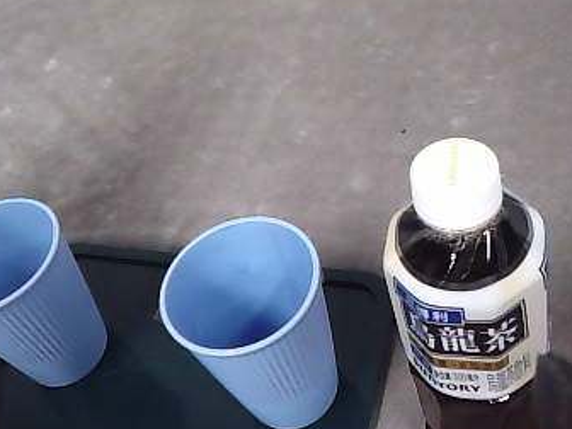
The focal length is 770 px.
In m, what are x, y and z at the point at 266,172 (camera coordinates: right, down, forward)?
(-0.015, -0.031, 0.571)

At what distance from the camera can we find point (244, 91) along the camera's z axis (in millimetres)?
638

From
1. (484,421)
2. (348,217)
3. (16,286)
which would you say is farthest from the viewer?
(348,217)

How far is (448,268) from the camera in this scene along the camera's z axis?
276 millimetres

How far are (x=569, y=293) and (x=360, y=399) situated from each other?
5.42 inches

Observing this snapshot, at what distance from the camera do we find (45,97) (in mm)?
694

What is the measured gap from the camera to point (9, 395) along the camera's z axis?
0.491m

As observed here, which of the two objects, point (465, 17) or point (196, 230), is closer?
point (196, 230)

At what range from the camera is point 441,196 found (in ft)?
0.865

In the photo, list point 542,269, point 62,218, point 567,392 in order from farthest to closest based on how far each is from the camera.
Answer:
point 62,218, point 542,269, point 567,392

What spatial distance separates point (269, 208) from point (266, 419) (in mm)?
169

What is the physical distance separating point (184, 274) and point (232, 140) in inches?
8.77

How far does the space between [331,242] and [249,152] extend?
116 mm

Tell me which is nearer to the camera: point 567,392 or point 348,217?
point 567,392

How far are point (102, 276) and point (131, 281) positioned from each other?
0.080 ft

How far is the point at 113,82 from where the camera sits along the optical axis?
686 mm

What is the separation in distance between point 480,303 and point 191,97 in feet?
1.382

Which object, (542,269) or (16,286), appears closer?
(542,269)

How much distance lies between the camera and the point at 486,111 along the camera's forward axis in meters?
0.560

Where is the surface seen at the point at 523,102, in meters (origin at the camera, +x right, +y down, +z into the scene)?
(0.172, -0.081, 0.559)

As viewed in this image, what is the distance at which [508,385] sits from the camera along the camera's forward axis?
0.317 m

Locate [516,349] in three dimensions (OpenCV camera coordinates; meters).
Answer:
(0.089, 0.052, 0.299)

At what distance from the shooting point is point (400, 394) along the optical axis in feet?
1.436
